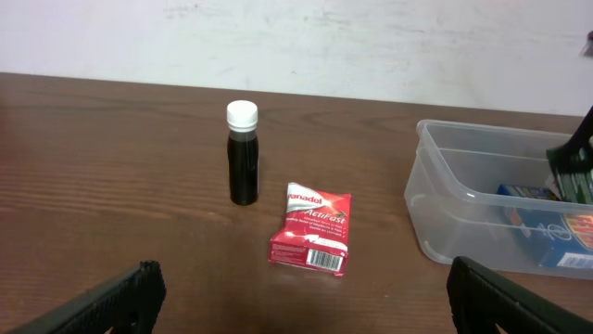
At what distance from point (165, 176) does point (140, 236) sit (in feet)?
0.31

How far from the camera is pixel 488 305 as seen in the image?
0.07m

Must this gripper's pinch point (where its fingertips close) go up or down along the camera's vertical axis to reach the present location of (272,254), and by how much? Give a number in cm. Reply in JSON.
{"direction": "down", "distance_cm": 4.6}

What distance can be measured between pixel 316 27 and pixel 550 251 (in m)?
0.46

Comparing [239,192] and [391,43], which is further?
[391,43]

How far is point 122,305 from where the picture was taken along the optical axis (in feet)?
0.25

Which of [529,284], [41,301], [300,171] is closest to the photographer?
[41,301]

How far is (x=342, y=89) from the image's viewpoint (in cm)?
60.2

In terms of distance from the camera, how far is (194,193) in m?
0.35

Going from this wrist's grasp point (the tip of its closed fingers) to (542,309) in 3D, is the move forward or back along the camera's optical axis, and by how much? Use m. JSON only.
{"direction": "back", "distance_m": 0.034}

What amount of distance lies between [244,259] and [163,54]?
1.469ft

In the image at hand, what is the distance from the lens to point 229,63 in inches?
22.36

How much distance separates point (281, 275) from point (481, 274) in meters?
0.22

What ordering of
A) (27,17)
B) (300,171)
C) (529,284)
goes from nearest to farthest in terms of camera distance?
(529,284), (300,171), (27,17)

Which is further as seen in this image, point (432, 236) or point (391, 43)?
point (391, 43)

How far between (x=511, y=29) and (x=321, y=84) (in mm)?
357

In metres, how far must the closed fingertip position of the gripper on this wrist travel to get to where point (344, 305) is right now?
0.19

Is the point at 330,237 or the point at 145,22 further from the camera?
the point at 145,22

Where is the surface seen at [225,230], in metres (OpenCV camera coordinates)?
(-0.076, 0.065, 0.310)

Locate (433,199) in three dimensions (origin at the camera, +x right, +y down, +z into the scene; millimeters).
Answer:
(128, 31, 286)

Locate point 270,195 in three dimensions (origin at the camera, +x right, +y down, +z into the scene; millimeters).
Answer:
(-35, 33, 360)

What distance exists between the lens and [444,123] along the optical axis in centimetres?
32.3

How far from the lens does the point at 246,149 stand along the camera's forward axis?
0.985ft

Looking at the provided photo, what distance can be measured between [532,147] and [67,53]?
746 millimetres

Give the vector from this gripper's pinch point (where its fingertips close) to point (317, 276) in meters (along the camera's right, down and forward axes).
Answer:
(0.018, 0.067, 0.182)

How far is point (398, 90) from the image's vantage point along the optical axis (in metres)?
0.61

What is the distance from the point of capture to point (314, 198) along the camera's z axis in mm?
309
